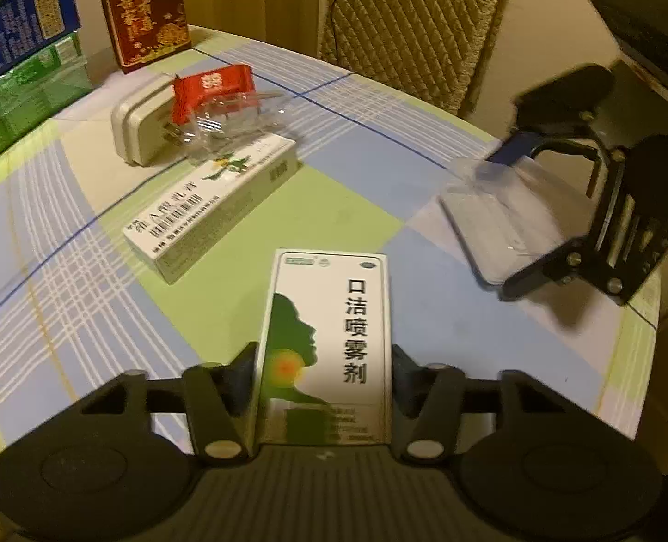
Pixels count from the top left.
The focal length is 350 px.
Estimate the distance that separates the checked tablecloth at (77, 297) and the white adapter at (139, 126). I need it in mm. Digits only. 128
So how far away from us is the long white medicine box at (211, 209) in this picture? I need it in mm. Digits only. 190
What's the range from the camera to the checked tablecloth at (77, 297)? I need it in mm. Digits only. 180
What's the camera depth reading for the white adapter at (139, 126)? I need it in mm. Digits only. 206
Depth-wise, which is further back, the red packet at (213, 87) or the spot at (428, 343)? red packet at (213, 87)
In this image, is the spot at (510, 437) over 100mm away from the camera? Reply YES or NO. NO
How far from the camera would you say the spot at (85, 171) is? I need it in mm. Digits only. 244
